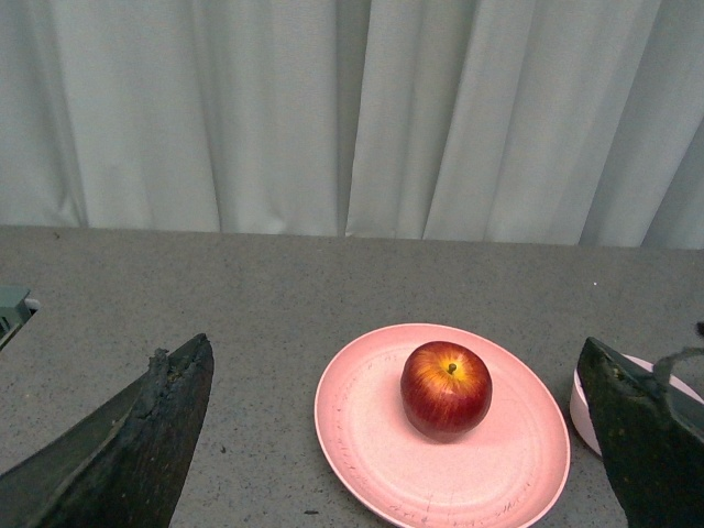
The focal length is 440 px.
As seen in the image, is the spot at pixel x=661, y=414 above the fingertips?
No.
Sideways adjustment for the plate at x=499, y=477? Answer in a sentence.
Measured left/right from the fingertips, the plate at x=499, y=477 sits 115 mm to the right.
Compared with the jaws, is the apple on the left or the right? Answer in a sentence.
The lateral correction needed for the apple is to the right.
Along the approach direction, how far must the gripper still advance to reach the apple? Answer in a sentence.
The approach depth from the fingertips to the apple is about 190 mm.
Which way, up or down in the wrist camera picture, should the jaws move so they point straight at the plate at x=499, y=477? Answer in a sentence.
To aim directly at the plate at x=499, y=477, the end effector must shift, in its own camera frame, down.
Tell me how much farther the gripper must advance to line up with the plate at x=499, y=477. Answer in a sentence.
The forward offset of the plate at x=499, y=477 from the gripper's fingertips along the tool axis is 151 mm.
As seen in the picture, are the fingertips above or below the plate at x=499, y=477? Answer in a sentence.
In the picture, the fingertips are above the plate at x=499, y=477.
